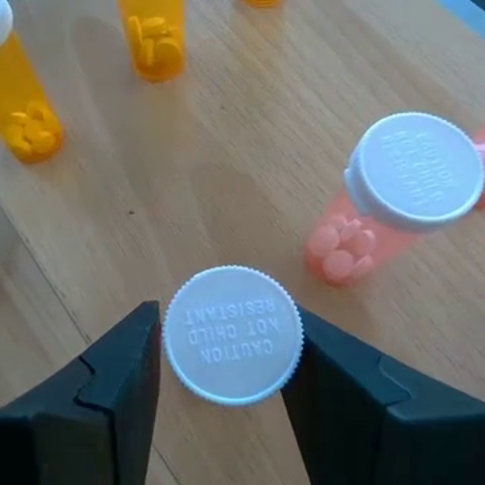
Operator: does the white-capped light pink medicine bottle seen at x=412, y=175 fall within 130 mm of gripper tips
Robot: Yes
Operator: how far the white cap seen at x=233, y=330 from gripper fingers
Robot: My estimate: 2.9 cm.
